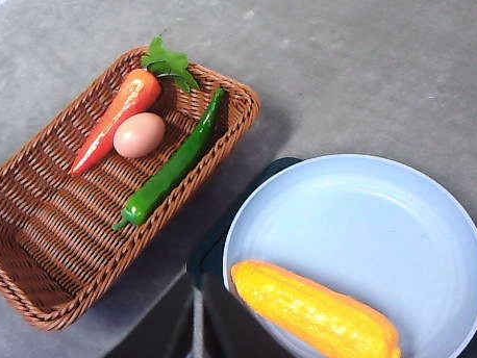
[request] Check whether the pale egg measures more than 3 cm from side to side.
[reply] Yes
[request] what is distance of the light blue plate to the camera
Use a full sentence.
[reply] As far as I can tell, the light blue plate is 40.9 cm from the camera.
